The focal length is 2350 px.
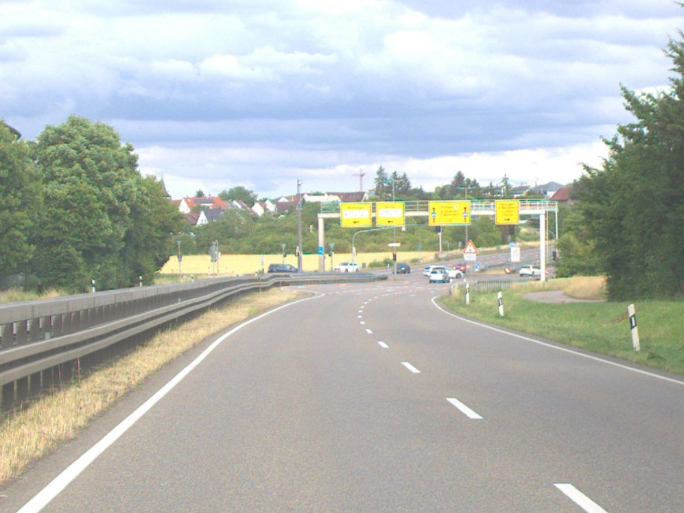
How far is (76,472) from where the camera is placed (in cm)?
1756

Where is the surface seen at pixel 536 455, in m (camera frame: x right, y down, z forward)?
(1.62, 1.64, 19.59)

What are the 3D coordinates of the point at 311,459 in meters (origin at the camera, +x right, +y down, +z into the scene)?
(-0.25, 1.64, 19.15)

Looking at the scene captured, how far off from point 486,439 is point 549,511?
628cm

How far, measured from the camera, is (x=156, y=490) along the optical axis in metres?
16.5

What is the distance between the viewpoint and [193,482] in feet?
55.8

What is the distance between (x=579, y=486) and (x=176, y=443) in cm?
525

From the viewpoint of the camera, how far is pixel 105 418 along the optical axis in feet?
77.1

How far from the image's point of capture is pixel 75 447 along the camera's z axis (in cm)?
1988

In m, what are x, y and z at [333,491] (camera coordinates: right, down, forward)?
(-0.06, 1.63, 16.38)

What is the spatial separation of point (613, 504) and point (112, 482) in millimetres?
3744

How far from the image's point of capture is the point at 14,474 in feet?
55.3

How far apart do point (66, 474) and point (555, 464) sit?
155 inches

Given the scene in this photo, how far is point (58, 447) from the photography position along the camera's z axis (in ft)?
63.1

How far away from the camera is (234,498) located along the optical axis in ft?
52.0

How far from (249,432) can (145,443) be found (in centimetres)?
158

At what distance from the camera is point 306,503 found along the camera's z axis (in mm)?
15458

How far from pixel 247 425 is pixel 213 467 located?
16.0 feet
